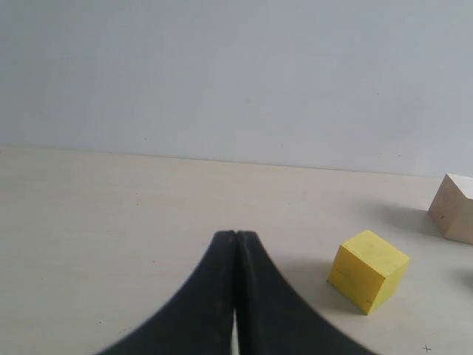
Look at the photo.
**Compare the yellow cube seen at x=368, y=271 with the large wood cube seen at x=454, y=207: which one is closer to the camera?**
The yellow cube.

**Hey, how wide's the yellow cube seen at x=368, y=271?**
Approximately 8.8 cm.

